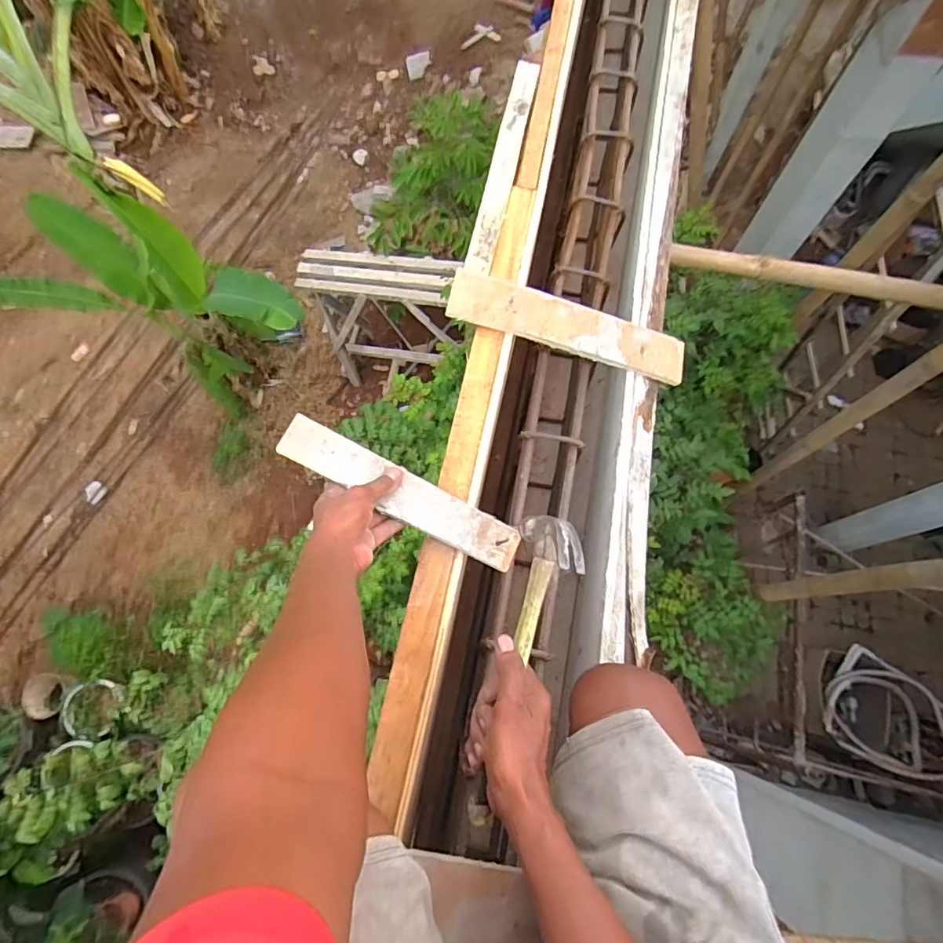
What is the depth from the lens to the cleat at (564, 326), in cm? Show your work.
Edges: (450, 291), (684, 363)
Physical size parallel to the image plane ~ 33.8 cm
Apparent size = sqrt((684 - 450)**2 + (363 - 291)**2) = 245 px
Focal length ~ 530 px
Distance from the camera = focal length * physical size / apparent size = 530 * 33.8 / 245 = 73.1 cm
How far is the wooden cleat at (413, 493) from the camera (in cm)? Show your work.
Edges: (283, 433), (514, 558)
Physical size parallel to the image plane ~ 30.2 cm
Apparent size = sqrt((514 - 283)**2 + (558 - 433)**2) = 263 px
Distance from the camera = focal length * physical size / apparent size = 530 * 30.2 / 263 = 60.9 cm
